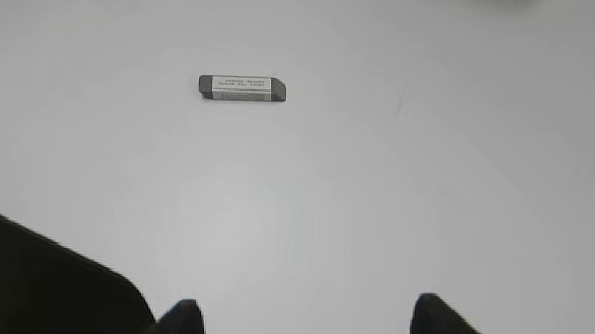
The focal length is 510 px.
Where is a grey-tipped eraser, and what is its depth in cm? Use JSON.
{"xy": [221, 87], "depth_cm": 37.5}
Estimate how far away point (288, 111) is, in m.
0.383
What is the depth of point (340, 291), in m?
0.330
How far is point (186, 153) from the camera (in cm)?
36.2
